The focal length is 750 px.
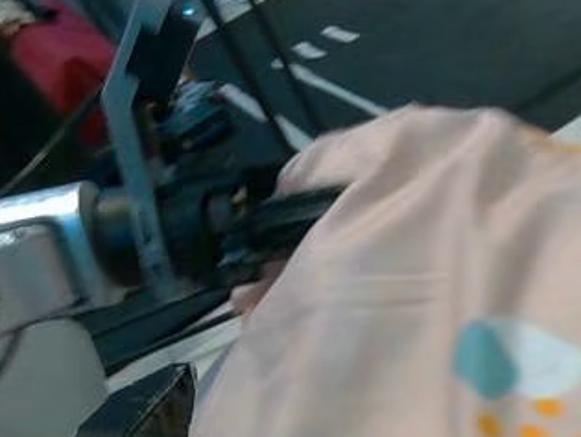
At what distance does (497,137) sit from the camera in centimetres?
28.0

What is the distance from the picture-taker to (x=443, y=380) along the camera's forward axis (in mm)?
212

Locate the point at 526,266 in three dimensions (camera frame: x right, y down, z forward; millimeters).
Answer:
(76, 15, 235)

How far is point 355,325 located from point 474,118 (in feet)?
0.359

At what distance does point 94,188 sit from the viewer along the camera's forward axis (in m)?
0.343

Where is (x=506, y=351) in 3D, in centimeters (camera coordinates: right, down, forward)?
(6.4, 3.9, 21.4)

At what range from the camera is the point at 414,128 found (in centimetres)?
29.6

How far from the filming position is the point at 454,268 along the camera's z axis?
24.0 cm

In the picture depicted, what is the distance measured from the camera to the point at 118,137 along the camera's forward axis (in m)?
0.320

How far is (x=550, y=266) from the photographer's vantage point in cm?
23.3

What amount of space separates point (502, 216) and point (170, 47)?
0.155m

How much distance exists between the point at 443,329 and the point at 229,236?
0.119 metres

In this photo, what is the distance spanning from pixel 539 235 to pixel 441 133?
0.067 m

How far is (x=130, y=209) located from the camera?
321 mm

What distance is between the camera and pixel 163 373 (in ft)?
0.338

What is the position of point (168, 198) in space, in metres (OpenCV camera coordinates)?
(-0.050, -0.008, 0.321)
